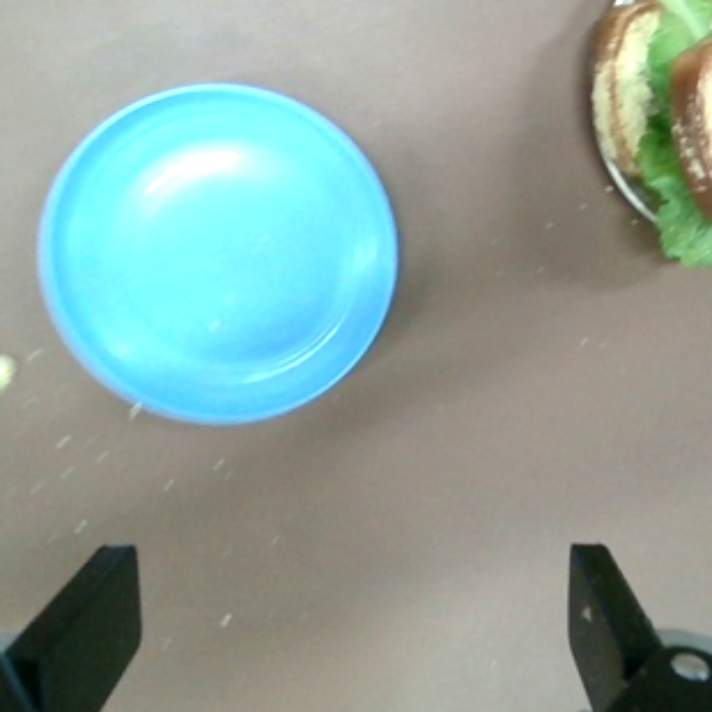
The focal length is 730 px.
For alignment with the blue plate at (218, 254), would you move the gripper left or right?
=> left
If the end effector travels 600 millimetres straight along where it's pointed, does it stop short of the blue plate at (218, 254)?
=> no
